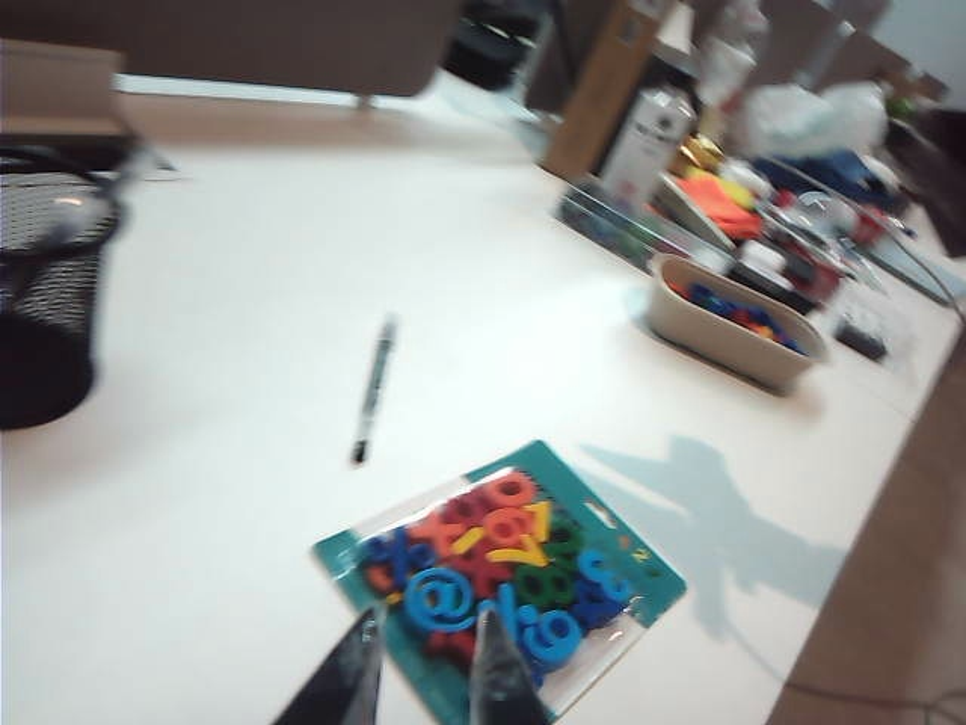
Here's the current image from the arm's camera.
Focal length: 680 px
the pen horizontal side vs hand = left
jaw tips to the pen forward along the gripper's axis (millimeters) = 366
